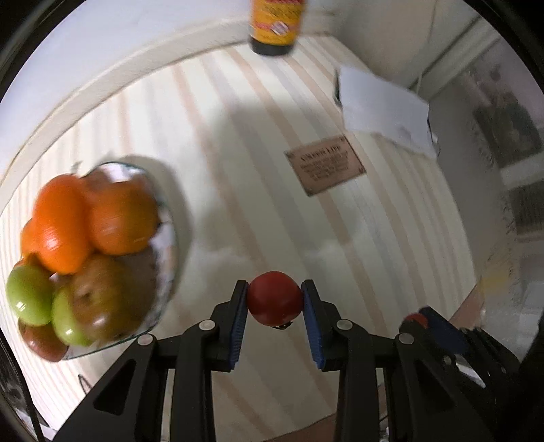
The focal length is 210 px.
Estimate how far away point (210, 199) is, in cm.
18.1
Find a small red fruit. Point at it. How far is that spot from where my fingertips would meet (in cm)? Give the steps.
Where the fingertips would meet: pixel (272, 285), depth: about 13.1 cm
Small red fruit: pixel (274, 300), depth: about 9.7 cm
Ahead = object depth - fingertip depth = 9.7 - 13.1 = -3.4 cm
Right of the fingertips: about 0.1 cm
Down from the fingertips: about -0.2 cm
Straight-line distance = sqrt(ahead^2 + right^2 + down^2) = sqrt((-3.4)^2 + 0.1^2 + (-0.2)^2) = 3.4 cm
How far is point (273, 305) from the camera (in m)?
0.096
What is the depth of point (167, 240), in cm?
14.9
